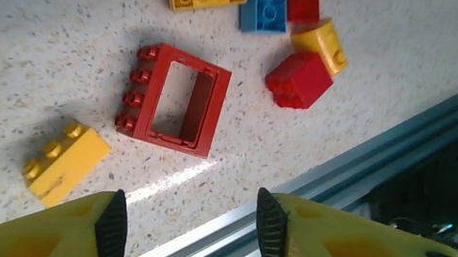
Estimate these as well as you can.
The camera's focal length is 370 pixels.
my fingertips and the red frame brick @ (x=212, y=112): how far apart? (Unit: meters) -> 0.165 m
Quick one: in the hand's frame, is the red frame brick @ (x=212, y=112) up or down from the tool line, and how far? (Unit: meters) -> 0.068 m down
